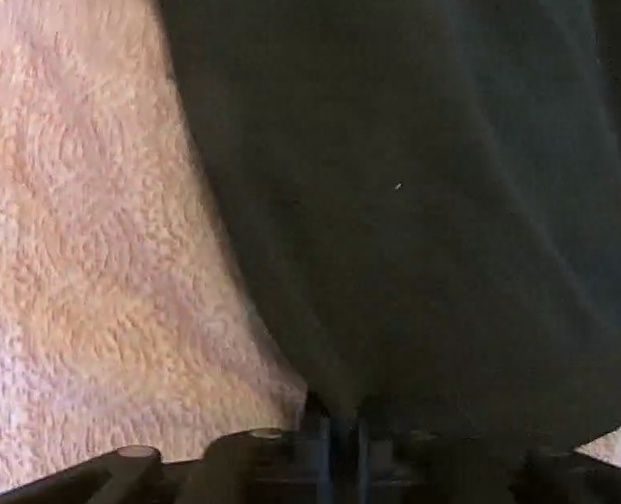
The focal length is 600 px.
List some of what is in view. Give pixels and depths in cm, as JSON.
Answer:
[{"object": "black shirt", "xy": [463, 86], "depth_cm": 17.9}]

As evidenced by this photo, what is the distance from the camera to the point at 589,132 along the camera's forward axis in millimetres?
200

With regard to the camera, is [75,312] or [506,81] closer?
[75,312]

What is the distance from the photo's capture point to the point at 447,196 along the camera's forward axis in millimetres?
174

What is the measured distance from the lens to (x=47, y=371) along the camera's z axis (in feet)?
0.456

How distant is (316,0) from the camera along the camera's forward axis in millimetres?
174

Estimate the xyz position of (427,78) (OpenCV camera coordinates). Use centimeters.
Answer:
(3.5, -5.3, 17.5)

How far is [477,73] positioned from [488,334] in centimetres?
8.6

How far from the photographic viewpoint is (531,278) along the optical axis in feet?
0.585

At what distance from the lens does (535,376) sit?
0.576 feet

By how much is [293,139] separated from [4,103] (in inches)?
3.26

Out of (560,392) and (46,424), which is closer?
(46,424)

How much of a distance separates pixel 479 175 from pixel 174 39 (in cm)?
9.9

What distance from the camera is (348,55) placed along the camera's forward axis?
0.568 feet

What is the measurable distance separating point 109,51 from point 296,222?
74 mm

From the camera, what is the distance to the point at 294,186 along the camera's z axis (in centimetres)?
16.4

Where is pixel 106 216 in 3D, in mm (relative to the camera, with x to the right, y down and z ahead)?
(-54, -9, 153)
